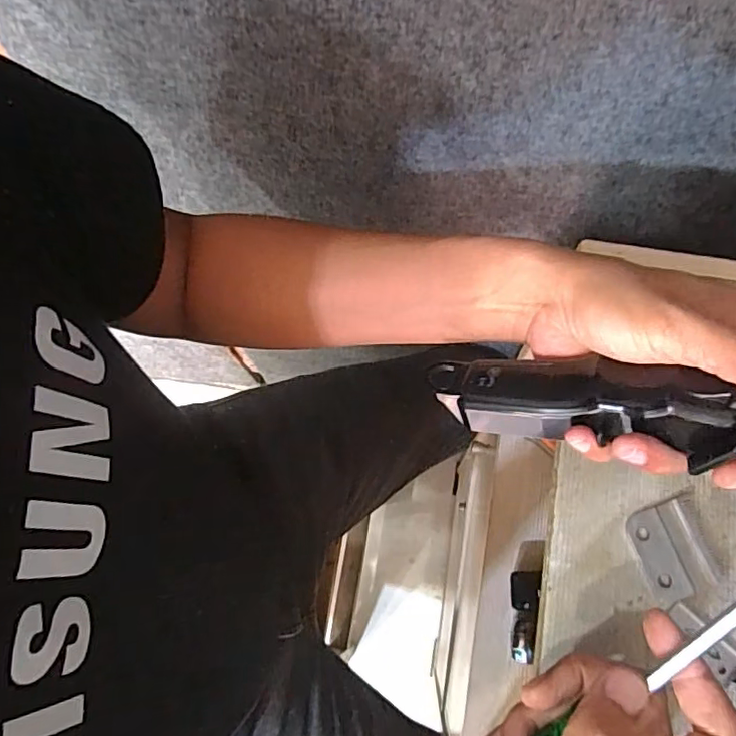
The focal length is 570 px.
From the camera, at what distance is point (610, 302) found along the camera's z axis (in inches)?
9.54

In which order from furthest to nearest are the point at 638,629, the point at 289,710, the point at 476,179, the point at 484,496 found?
1. the point at 484,496
2. the point at 289,710
3. the point at 476,179
4. the point at 638,629

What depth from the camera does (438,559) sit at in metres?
1.088

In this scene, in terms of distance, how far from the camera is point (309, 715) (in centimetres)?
53.8

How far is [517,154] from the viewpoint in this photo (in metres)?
0.405

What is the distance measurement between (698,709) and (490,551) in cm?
34.5

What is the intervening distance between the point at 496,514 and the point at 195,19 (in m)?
0.458

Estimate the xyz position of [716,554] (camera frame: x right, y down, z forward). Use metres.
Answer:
(0.174, 0.093, 0.270)

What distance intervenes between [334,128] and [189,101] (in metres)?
0.104

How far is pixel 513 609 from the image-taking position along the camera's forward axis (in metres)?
0.505

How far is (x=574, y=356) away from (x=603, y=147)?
18.5 cm

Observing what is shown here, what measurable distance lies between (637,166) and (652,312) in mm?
210

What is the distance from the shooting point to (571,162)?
40.0 centimetres

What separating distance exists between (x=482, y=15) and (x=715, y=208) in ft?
0.763

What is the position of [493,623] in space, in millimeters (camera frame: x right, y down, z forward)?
(115, 234, 505)

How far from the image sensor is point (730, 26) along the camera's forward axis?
0.287 meters

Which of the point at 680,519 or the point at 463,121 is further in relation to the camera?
the point at 463,121

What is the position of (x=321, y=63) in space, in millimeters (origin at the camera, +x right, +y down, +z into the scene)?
(-27, -187, 363)

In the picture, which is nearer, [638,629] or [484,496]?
[638,629]

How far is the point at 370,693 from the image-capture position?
0.610 meters

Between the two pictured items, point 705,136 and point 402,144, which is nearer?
point 705,136

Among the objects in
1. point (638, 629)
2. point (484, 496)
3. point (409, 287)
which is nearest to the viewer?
point (638, 629)

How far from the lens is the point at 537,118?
1.212ft
